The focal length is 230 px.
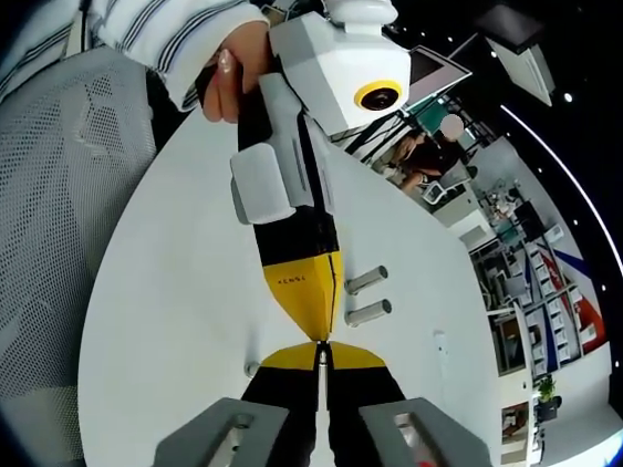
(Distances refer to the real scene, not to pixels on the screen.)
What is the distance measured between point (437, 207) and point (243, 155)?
3712mm

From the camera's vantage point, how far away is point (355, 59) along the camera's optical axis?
0.275ft

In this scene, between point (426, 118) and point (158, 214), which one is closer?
point (158, 214)

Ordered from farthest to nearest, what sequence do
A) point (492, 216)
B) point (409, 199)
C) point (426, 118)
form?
point (492, 216) → point (426, 118) → point (409, 199)

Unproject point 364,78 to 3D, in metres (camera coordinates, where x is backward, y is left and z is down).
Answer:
(-0.094, -0.026, -0.076)

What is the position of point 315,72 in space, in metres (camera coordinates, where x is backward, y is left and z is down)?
(-0.088, -0.002, -0.072)

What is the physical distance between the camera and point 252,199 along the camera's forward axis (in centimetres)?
9.0

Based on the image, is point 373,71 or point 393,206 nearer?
point 373,71

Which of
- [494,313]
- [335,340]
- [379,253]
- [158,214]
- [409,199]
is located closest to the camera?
[158,214]

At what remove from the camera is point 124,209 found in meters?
0.195

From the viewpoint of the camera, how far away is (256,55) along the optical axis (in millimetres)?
94

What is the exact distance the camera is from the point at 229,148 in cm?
33.8

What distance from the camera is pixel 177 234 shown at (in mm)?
225

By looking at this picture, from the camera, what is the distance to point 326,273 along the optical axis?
0.102 metres

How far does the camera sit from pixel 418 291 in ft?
1.519

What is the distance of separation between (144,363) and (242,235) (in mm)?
184

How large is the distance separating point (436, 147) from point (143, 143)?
2.202 m

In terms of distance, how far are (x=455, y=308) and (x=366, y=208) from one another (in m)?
0.397

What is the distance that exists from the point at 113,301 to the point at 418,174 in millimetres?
2268

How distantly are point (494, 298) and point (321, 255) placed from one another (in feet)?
16.134

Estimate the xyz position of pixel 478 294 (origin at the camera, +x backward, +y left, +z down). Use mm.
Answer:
(-780, -700, 252)

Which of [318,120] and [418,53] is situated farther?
[418,53]

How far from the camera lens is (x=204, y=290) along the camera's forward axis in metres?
0.214
